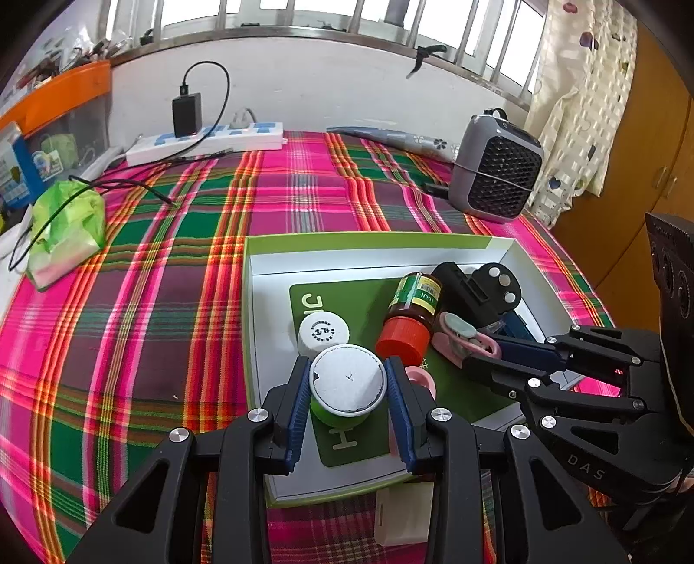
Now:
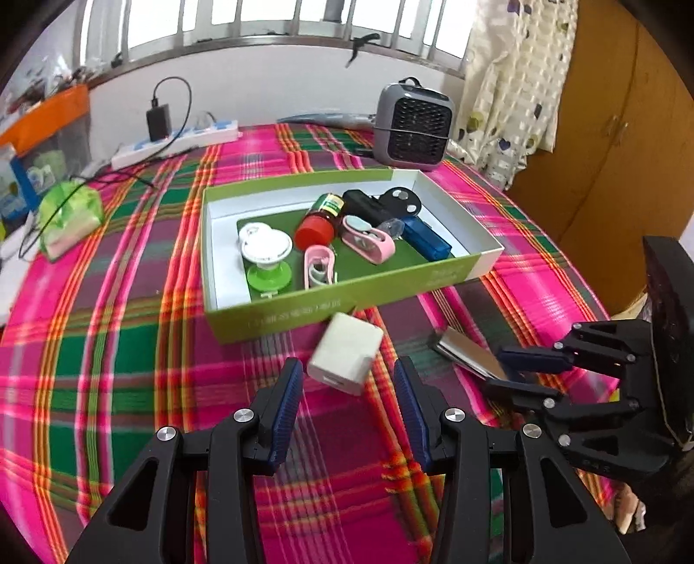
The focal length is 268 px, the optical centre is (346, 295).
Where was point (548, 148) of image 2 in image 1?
[595, 192]
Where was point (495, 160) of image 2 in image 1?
[543, 198]
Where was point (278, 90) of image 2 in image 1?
[330, 93]
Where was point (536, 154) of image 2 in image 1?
[583, 196]
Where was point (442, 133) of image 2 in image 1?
[528, 184]
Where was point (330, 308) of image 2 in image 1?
hidden
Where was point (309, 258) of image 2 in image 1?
hidden
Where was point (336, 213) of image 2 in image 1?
[433, 309]
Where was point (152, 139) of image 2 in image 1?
[177, 134]
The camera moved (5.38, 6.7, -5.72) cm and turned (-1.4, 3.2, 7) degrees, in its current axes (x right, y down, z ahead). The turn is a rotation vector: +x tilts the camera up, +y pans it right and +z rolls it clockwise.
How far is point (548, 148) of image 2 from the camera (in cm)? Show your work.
Same point in image 1: (595, 192)
Lens distortion: too large to triangulate
Depth: about 69.4 cm
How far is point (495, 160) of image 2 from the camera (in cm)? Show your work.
Same point in image 1: (543, 198)
Lens distortion: too large to triangulate
Depth: about 80.7 cm
